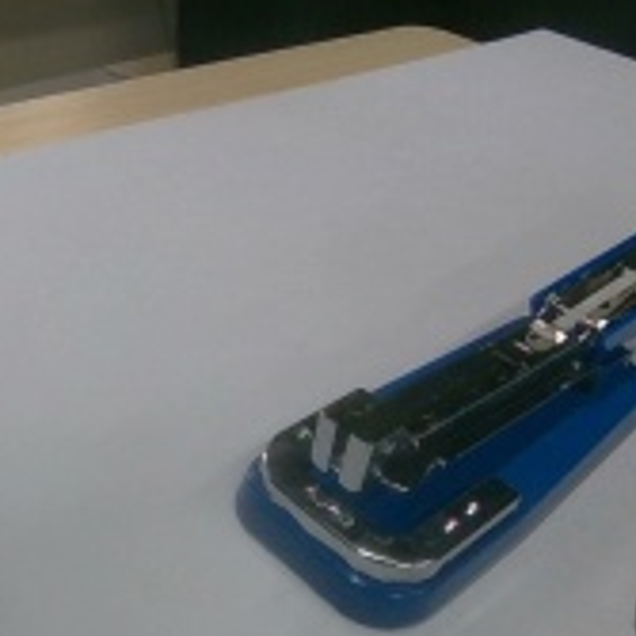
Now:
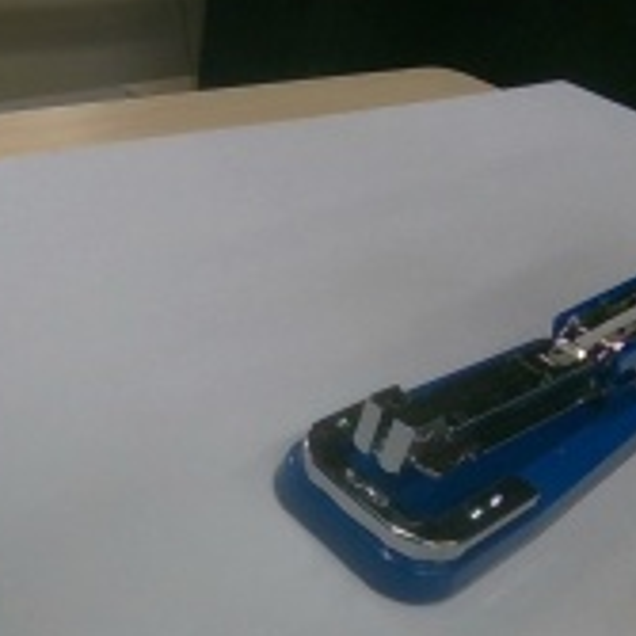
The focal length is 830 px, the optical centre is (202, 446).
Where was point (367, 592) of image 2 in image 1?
[337, 618]
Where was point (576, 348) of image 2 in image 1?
[555, 331]
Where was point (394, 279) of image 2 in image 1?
[365, 263]
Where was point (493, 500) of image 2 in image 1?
[468, 509]
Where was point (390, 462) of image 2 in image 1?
[351, 480]
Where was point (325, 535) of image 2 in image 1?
[291, 558]
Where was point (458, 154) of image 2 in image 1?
[433, 119]
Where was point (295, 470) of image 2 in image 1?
[256, 488]
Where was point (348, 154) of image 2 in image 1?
[315, 129]
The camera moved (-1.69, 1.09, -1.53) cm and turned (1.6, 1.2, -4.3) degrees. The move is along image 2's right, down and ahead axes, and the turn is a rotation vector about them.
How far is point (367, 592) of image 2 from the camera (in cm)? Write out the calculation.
Match in image 1: (337, 618)
Lens distortion: small
Corrected for the turn = (337, 618) rotated by (-1.6, -1.2, 4.3) degrees = (306, 651)
Disparity in x = 306 - 367 = -61 px
Pixels from centre = 306 - 202 = 104 px
Depth = (focal length × move right - pixels from centre × move ahead) / disparity = (830 × (-1.69) - 104 × (-1.53)) / (-61) = (-1402.7 - (-159.12)) / (-61) = -1243.58 / (-61) = 20.4 cm
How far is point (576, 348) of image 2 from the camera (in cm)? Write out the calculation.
Match in image 1: (555, 331)
Lens distortion: small
Corrected for the turn = (555, 331) rotated by (-1.6, -1.2, 4.3) degrees = (540, 381)
Disparity in x = 540 - 576 = -36 px
Pixels from centre = 540 - 202 = 338 px
Depth = (focal length × move right - pixels from centre × move ahead) / disparity = (830 × (-1.69) - 338 × (-1.53)) / (-36) = (-1402.7 - (-517.14)) / (-36) = -885.56 / (-36) = 24.6 cm
